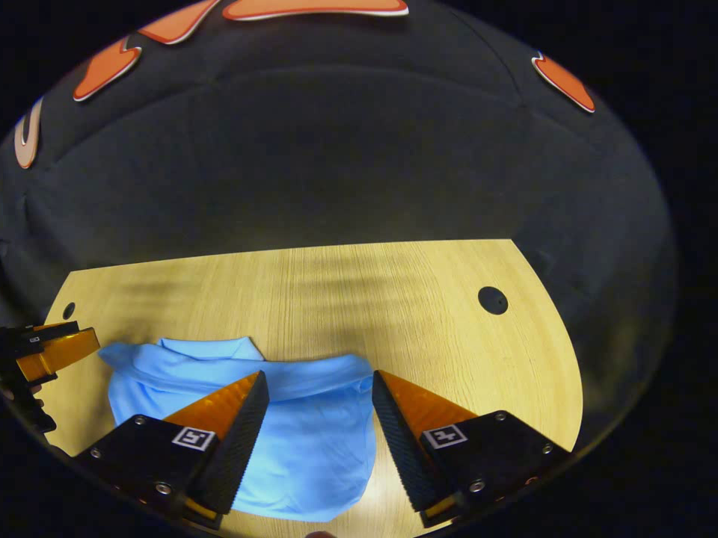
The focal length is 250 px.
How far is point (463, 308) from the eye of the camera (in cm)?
28.6

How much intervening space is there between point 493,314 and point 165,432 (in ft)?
1.122

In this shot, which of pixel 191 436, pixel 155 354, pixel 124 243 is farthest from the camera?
pixel 124 243

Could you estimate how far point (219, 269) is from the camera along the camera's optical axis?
1.030 ft

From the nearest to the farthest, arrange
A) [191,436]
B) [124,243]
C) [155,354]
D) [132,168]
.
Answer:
1. [191,436]
2. [132,168]
3. [155,354]
4. [124,243]

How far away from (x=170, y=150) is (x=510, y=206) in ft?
1.406

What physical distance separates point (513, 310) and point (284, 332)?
30.6 cm

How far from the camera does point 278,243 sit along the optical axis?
320mm

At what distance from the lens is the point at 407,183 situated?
247 mm

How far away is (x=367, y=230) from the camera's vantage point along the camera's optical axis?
31.3cm

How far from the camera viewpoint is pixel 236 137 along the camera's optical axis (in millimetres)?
173

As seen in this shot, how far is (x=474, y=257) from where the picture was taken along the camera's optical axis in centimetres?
35.3

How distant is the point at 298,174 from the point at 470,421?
259mm

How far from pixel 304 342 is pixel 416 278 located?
0.174 metres

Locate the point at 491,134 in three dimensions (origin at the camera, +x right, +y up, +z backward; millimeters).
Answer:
(147, 156, -185)

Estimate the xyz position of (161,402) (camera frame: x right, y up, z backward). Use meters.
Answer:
(-0.212, -0.174, -0.158)

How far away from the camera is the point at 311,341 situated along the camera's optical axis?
0.806 ft

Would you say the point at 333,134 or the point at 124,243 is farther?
the point at 124,243

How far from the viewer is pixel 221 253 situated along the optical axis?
326 millimetres

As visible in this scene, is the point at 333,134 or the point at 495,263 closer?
the point at 333,134

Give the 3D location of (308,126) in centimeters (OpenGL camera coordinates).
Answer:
(-3.8, 14.6, -17.7)

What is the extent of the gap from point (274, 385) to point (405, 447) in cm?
17.5

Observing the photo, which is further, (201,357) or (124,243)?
(124,243)
